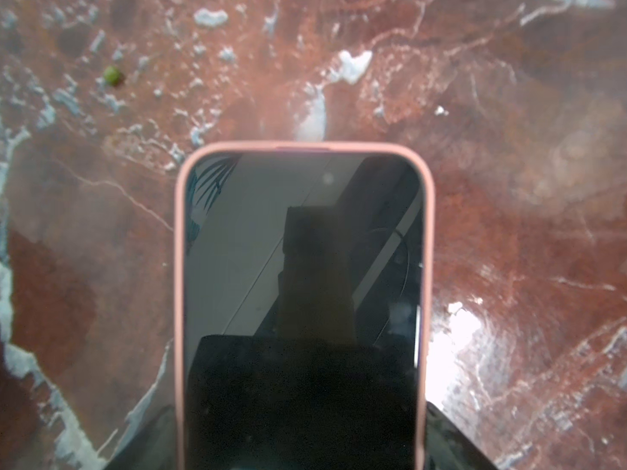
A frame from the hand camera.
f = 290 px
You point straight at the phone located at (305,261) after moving 0.3 cm to the right and 4.5 cm up.
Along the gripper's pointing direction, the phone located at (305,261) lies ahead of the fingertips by 1.6 cm.
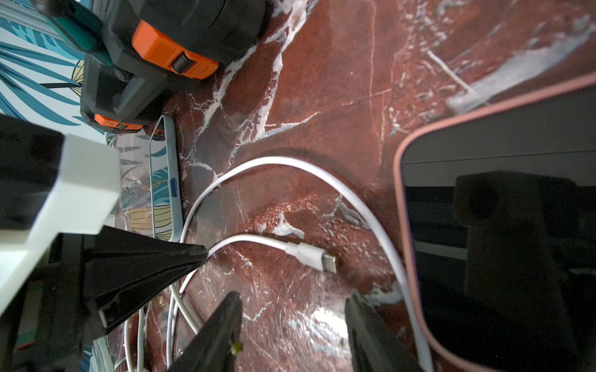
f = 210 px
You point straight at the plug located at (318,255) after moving 1.2 cm to the right and 0.8 cm up.
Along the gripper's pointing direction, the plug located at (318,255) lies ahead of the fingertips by 1.9 cm.
